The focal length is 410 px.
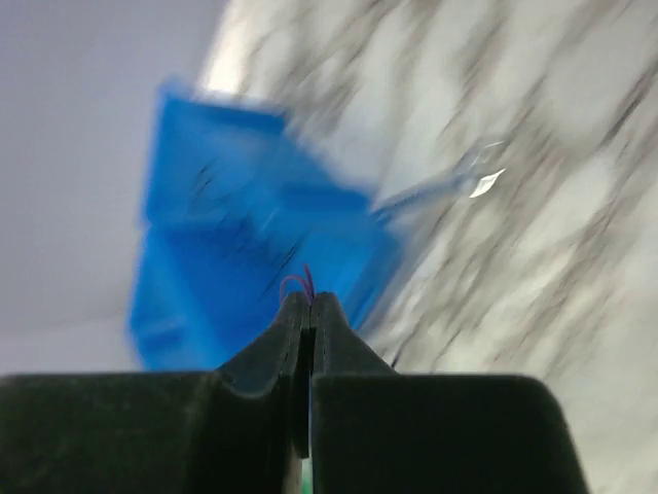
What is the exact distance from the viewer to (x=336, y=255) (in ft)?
1.184

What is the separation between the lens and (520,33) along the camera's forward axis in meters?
0.238

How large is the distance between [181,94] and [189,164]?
83 millimetres

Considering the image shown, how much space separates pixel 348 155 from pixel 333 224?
0.372 ft

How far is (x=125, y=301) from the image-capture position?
812 millimetres

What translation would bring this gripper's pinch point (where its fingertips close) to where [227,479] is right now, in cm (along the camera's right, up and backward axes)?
(-0.5, -0.4, 10.7)

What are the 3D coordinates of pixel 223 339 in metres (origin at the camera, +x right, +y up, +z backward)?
(-0.088, -0.073, -0.329)

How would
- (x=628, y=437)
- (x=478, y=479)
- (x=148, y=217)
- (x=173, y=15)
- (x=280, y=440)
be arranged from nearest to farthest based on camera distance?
(x=478, y=479) → (x=280, y=440) → (x=628, y=437) → (x=148, y=217) → (x=173, y=15)

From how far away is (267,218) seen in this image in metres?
0.431

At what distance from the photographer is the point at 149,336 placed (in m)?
0.487

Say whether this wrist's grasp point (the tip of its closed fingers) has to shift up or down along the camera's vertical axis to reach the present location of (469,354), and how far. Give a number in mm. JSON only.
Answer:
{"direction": "down", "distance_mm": 55}

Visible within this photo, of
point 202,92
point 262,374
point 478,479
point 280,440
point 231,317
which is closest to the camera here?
point 478,479

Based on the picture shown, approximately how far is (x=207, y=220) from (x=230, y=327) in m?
0.148

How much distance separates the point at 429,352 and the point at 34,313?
0.718 metres

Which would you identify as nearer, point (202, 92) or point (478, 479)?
point (478, 479)

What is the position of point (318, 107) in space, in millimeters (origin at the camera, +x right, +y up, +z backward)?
(-12, 130, -369)

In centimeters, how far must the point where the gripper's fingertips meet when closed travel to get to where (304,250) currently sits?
24.4

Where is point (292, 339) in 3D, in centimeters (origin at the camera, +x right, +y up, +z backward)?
(-0.9, -2.1, -9.7)

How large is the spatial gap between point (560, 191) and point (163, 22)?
456mm

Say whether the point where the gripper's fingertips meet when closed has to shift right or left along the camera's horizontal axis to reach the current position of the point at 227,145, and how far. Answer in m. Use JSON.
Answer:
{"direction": "left", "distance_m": 0.068}

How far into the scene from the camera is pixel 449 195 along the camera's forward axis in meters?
0.282

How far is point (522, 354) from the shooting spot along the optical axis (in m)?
0.257

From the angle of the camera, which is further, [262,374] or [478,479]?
[262,374]

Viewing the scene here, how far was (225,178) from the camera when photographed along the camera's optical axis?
428 mm

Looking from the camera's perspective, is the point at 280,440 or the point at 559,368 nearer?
the point at 280,440

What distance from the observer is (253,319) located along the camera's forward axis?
1.171 ft

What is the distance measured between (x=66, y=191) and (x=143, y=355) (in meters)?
0.271
